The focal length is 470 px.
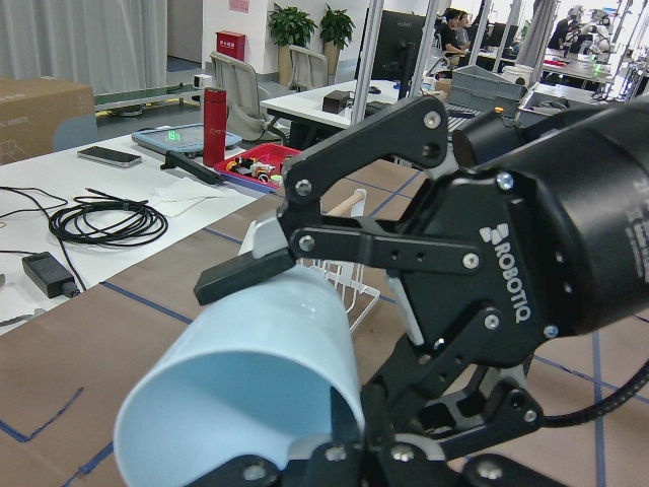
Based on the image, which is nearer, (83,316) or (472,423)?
(472,423)

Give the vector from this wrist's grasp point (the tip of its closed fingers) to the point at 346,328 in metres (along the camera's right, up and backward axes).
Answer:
(-0.005, 0.025, -0.024)

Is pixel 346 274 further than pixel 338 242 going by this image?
Yes

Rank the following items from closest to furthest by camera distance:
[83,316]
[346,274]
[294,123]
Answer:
1. [83,316]
2. [346,274]
3. [294,123]

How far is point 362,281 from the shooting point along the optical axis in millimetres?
828

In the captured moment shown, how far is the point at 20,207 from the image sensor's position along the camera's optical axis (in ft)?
3.400

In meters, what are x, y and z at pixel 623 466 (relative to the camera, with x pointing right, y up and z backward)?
(0.351, -0.262, -0.554)

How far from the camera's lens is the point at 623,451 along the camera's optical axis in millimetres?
573

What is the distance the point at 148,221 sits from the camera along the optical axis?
1.051m

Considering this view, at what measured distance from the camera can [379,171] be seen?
1354 mm

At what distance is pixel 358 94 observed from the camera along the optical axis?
135.8 cm

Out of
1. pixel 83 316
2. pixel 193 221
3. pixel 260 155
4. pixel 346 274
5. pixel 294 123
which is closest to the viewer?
pixel 83 316

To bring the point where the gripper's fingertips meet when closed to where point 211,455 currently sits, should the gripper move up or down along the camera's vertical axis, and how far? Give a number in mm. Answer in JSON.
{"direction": "down", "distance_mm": 21}

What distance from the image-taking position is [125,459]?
151 mm

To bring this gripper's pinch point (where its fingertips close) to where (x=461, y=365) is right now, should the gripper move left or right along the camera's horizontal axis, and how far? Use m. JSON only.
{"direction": "right", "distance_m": 0.038}

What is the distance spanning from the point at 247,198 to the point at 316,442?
45.39 inches

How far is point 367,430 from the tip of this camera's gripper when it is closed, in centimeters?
3.1

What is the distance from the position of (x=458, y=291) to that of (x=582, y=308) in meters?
0.041

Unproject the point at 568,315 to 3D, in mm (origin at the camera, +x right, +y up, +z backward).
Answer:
(86, -25, -168)

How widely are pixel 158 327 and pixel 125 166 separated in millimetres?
803

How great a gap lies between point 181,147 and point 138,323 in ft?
2.886

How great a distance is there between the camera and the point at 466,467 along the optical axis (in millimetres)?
109

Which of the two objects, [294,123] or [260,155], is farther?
[294,123]

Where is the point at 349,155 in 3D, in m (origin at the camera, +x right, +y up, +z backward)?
(0.007, 0.030, -0.157)

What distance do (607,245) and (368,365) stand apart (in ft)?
1.720

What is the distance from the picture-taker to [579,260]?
5.95 inches

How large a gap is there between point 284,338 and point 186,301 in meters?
0.606
